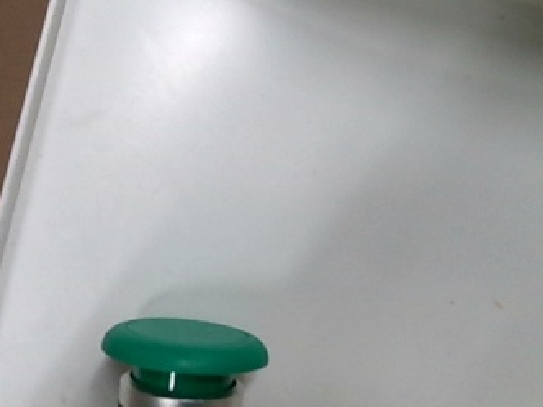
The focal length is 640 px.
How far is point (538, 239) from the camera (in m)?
0.171
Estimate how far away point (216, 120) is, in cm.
16.7
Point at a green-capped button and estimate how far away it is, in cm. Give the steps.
Pixel: (182, 358)
Opposite edges: (106, 352), (265, 365)
Size in pixels = √((265 − 106)² + (365 − 352)²) = 160 px
Physical size ≈ 3.4 cm
Depth = focal length × physical size / size in pixels = 640 × 3.4 / 160 = 13.6 cm
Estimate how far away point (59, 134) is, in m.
0.165
